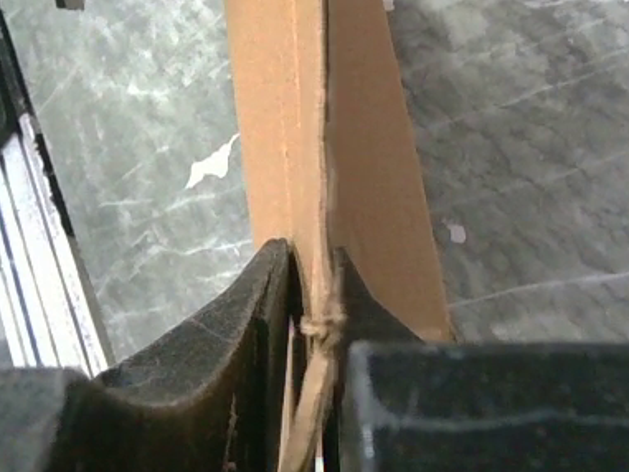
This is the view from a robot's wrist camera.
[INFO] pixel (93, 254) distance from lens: 41.6 centimeters
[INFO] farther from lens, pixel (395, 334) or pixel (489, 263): Pixel (489, 263)
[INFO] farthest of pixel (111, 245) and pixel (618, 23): Pixel (111, 245)
